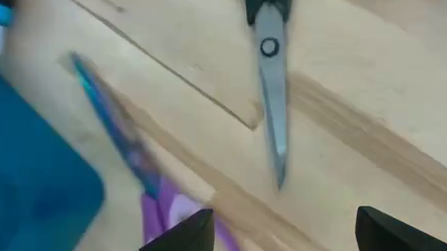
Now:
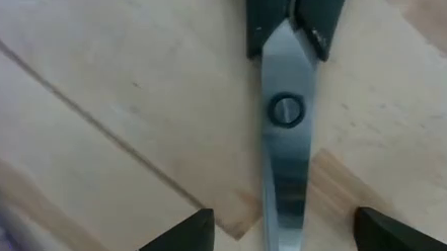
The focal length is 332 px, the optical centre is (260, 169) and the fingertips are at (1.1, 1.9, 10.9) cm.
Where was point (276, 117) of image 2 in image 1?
[264, 54]
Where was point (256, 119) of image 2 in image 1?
[256, 59]
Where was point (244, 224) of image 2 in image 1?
[256, 121]
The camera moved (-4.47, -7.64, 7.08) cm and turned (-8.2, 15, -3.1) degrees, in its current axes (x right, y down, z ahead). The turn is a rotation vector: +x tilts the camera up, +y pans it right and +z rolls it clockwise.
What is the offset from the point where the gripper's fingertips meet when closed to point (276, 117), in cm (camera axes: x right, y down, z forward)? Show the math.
In image 1: (264, 54)
Lens distortion: small
With the camera's turn undone = (264, 54) rotated by (8.2, -15, 3.1) degrees = (181, -9)
Shift in y = -9 - 117 = -126 px
Pixels from centre = -9 - 169 = -178 px
Depth = (focal length · move down - pixels from centre · move ahead) / shift = (332 · (-7.64) - (-178) · 7.08) / (-126) = (-2536.48 - (-1260.24)) / (-126) = -1276.24 / (-126) = 10.1 cm
Right of the camera = (x - centre x) · depth / focal length = (276 - 260) · 10.1 / 332 = 0.5 cm
Down from the camera = (y - centre y) · depth / focal length = (117 - 169) · 10.1 / 332 = -1.6 cm
Offset = (right, down, depth) - fingertips = (0.5, -1.6, 10.1) - (1.1, 1.9, 10.9) = (-0.6, -3.5, -0.8) cm
Between the fingers? no
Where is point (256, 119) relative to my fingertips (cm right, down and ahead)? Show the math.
In image 1: (256, 59)
Lens distortion: small
With the camera's turn undone = (256, 59) rotated by (8.2, -15, 3.1) degrees = (172, -5)
Shift in y = -5 - 119 = -124 px
Pixels from centre = -5 - 169 = -174 px
Depth = (focal length · move down - pixels from centre · move ahead) / shift = (332 · (-7.64) - (-174) · 7.08) / (-124) = (-2536.48 - (-1231.92)) / (-124) = -1304.56 / (-124) = 10.5 cm
Right of the camera = (x - centre x) · depth / focal length = (256 - 260) · 10.5 / 332 = -0.1 cm
Down from the camera = (y - centre y) · depth / focal length = (119 - 169) · 10.5 / 332 = -1.6 cm
Offset = (right, down, depth) - fingertips = (-0.1, -1.6, 10.5) - (1.1, 1.9, 10.9) = (-1.2, -3.5, -0.4) cm
Between the fingers? no
